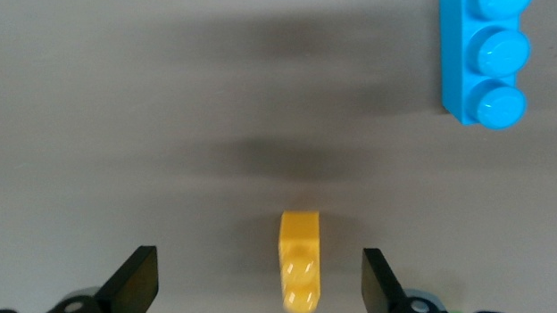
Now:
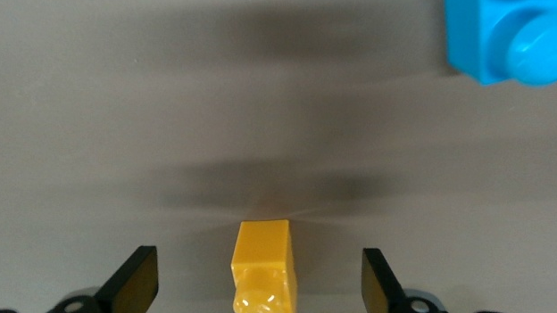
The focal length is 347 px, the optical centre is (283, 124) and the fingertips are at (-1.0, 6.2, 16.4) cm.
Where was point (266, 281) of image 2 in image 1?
[304, 253]
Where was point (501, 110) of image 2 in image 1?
[477, 140]
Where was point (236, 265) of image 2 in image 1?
[282, 240]
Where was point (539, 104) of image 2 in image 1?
[505, 138]
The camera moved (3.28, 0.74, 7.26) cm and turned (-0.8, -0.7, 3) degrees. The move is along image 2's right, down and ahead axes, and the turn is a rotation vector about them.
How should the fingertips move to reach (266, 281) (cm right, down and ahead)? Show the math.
Match in image 1: (304, 253)
Lens distortion: small
With the camera's turn undone = (304, 253) rotated by (0.8, 0.7, -3) degrees = (315, 246)
Disparity in x = 315 − 266 = 49 px
Pixels from centre = 315 − 283 = 32 px
Depth = (focal length × move right − pixels from centre × move ahead) / disparity = (347 × 3.28 − 32 × 7.26) / 49 = (1138.16 − 232.32) / 49 = 905.84 / 49 = 18.5 cm
Right of the camera = (x − centre x) × depth / focal length = (266 − 283) × 18.5 / 347 = -0.9 cm
Down from the camera = (y − centre y) × depth / focal length = (281 − 124) × 18.5 / 347 = 8.4 cm
From the fingertips = (right, down, depth) − fingertips = (-0.9, 8.4, 18.5) − (-1.0, 6.2, 16.4) = (0.1, 2.2, 2.1) cm
Would closing now pinch that exact spot? no
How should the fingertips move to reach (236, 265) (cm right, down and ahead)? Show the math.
Match in image 1: (282, 240)
Lens distortion: small
With the camera's turn undone = (282, 240) rotated by (0.8, 0.7, -3) degrees = (292, 234)
Disparity in x = 292 − 236 = 56 px
Pixels from centre = 292 − 283 = 9 px
Depth = (focal length × move right − pixels from centre × move ahead) / disparity = (347 × 3.28 − 9 × 7.26) / 56 = (1138.16 − 65.34) / 56 = 1072.82 / 56 = 19.2 cm
Right of the camera = (x − centre x) × depth / focal length = (236 − 283) × 19.2 / 347 = -2.6 cm
Down from the camera = (y − centre y) × depth / focal length = (265 − 124) × 19.2 / 347 = 7.8 cm
From the fingertips = (right, down, depth) − fingertips = (-2.6, 7.8, 19.2) − (-1.0, 6.2, 16.4) = (-1.6, 1.6, 2.8) cm
Would closing now pinch that exact spot? no
